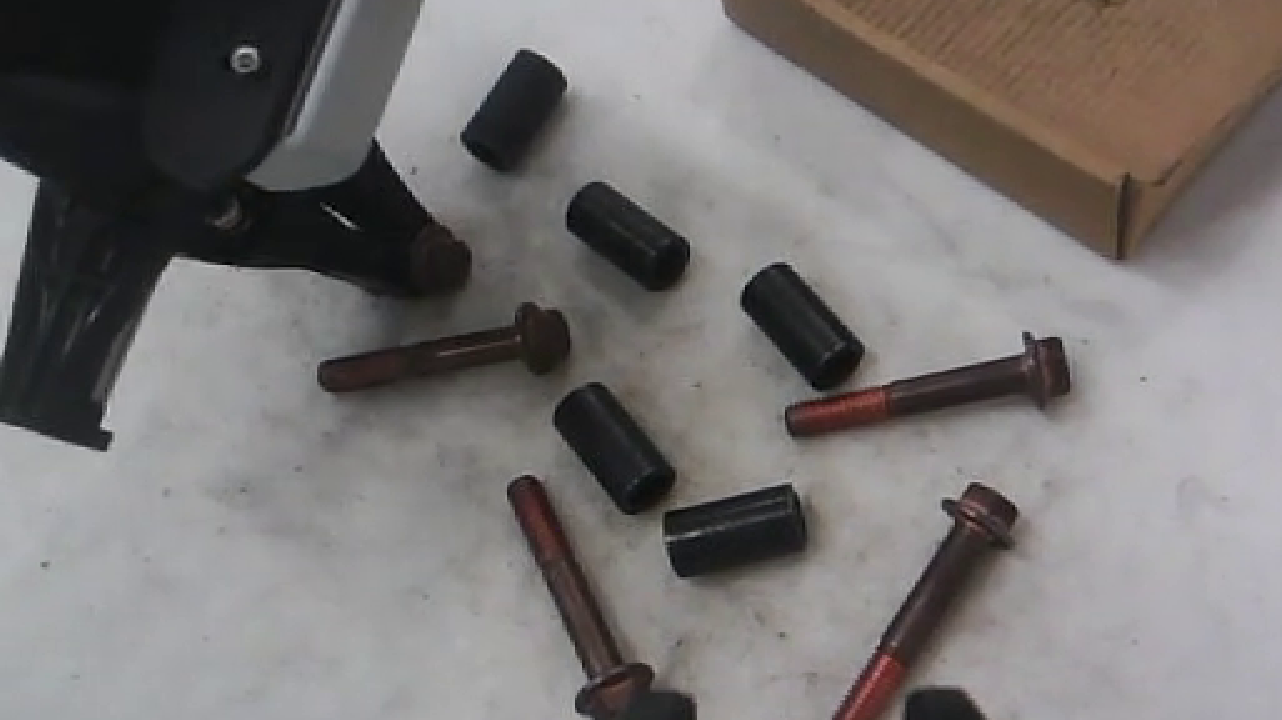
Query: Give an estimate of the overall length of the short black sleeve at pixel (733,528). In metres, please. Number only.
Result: 0.037
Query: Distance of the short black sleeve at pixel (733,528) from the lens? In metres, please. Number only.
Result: 0.308
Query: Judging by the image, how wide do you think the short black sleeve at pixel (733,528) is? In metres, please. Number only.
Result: 0.017
